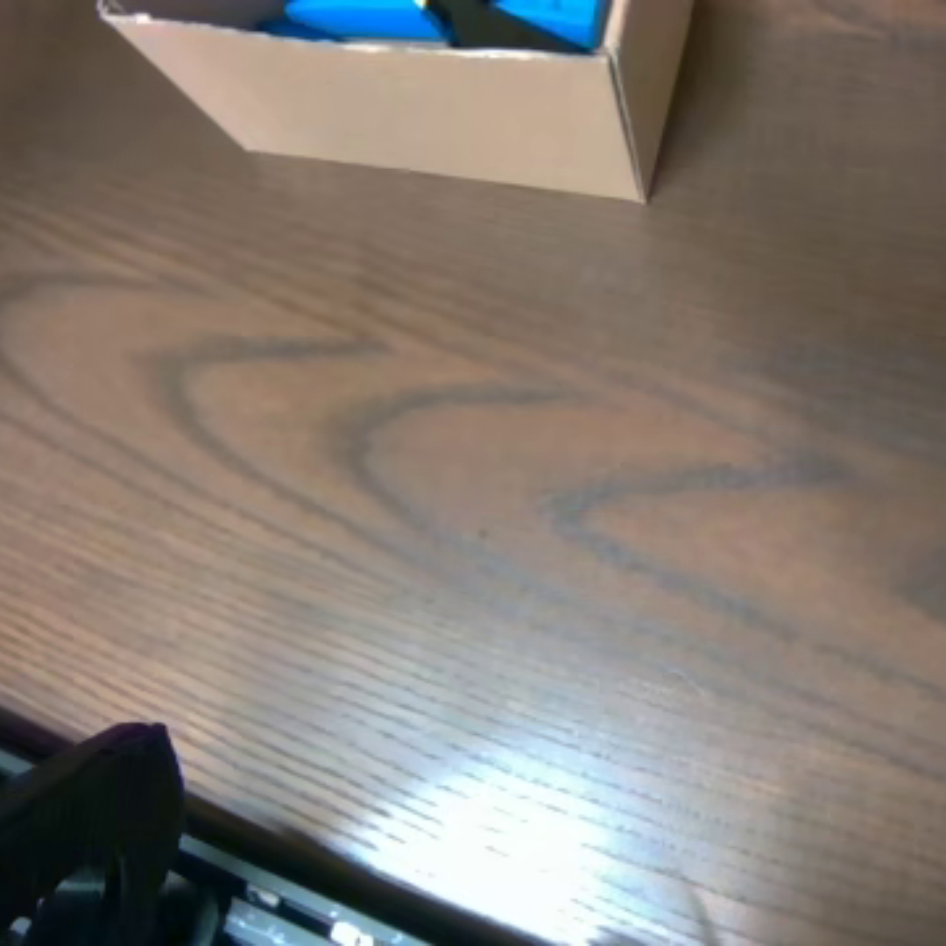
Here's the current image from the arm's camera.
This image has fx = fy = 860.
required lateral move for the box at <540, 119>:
Left
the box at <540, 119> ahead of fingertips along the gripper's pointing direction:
0.253 m
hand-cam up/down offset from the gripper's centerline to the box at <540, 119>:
Up: 0.059 m
